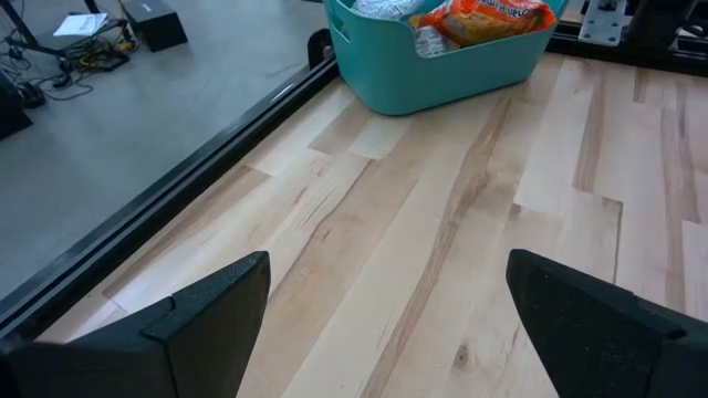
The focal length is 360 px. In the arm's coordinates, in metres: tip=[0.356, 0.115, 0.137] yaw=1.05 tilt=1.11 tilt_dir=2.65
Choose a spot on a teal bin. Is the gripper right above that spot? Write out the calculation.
Teal bin: at (444, 60)
Where the gripper would land: below the picture
Gap right in the picture ~ 0.074 m
Gap up in the picture ~ 0.307 m
Picture right, in the arm's axes = (cos(yaw), sin(yaw)) = (cos(1.05), sin(1.05)) = (0.498, 0.867)
Picture up, in the arm's axes = (-sin(yaw), cos(yaw)) = (-0.867, 0.498)
Move = gap right * picture right + gap up * picture up = 0.074 * (0.498, 0.867) + 0.307 * (-0.867, 0.498) = (-0.229, 0.217) m
Goal = tip + move = (0.356, 0.115) + (-0.229, 0.217) = (0.127, 0.332) m
Length of the move = sqrt((-0.229)**2 + 0.217**2) = 0.315 m
Lined up (within 0.02 m)? 0.315 >= 0.02, so no
